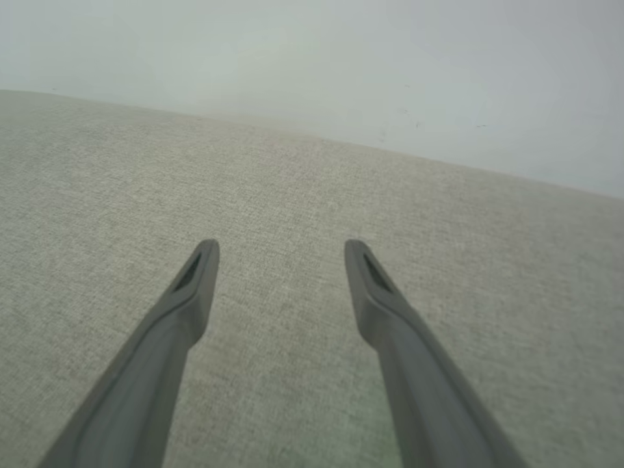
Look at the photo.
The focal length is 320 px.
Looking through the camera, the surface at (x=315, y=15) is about 37 centimeters away.
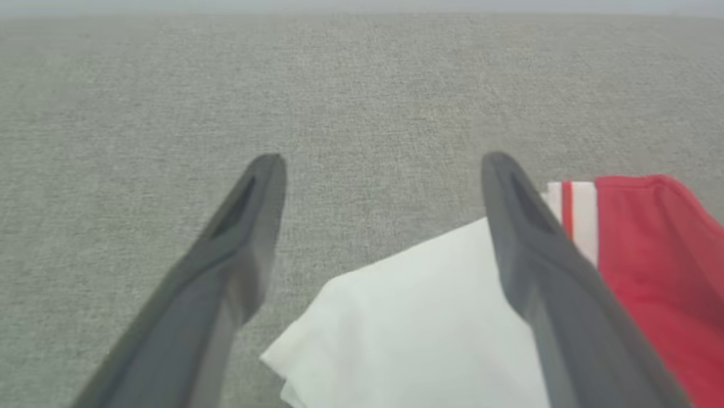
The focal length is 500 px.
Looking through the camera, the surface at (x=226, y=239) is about 8 centimeters away.
